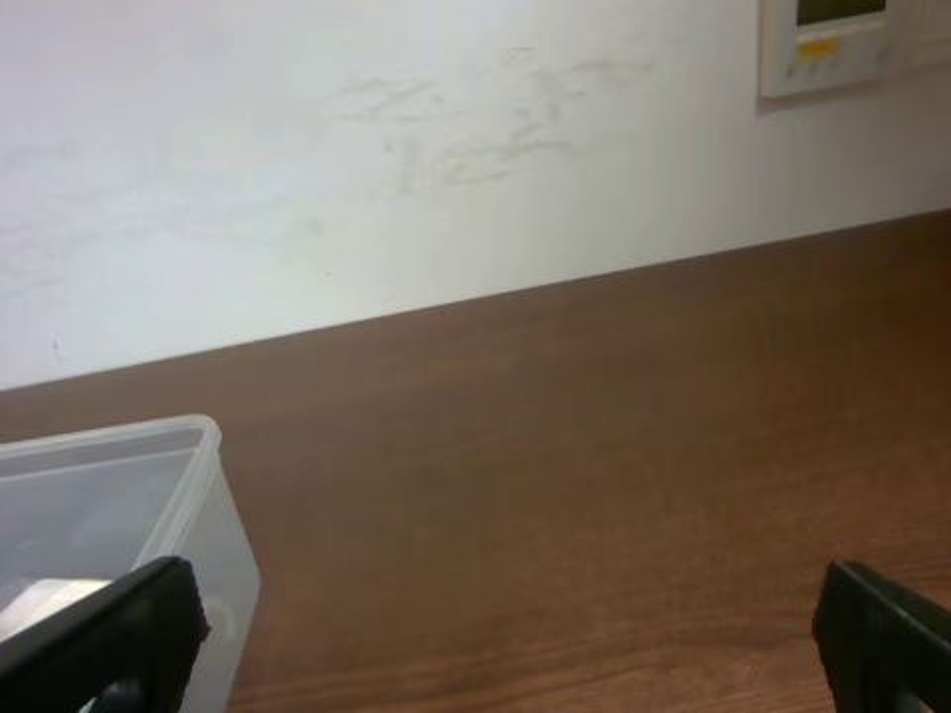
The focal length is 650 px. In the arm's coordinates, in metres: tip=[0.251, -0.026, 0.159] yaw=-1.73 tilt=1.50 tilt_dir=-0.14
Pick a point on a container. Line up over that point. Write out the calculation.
Container: pixel (68, 506)
Going straight down, the gripper lands: below the picture
Offset right in the picture: about -0.231 m
Offset up in the picture: about 0.169 m
Picture right, in the arm's axes = (cos(yaw), sin(yaw)) = (cos(-1.73), sin(-1.73)) = (-0.159, -0.987)
Picture up, in the arm's axes = (-sin(yaw), cos(yaw)) = (0.987, -0.159)
Move = offset right * picture right + offset up * picture up = -0.231 * (-0.159, -0.987) + 0.169 * (0.987, -0.159) = (0.204, 0.201) m
Goal = tip + move = (0.251, -0.026) + (0.204, 0.201) = (0.455, 0.175) m
Distance to move = sqrt(0.204^2 + 0.201^2) = 0.286 m
Already lined up (within 0.02 m)? 0.286 >= 0.02, so no
